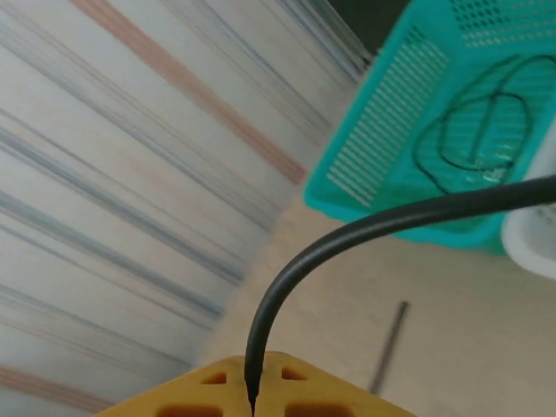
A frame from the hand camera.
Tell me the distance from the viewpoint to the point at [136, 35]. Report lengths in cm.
approx. 64.7 cm
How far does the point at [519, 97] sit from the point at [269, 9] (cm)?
approx. 42.4 cm
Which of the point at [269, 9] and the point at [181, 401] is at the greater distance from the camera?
the point at [269, 9]
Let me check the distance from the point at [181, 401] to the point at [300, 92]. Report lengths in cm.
approx. 79.4 cm
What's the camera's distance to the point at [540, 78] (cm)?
approx. 54.2 cm
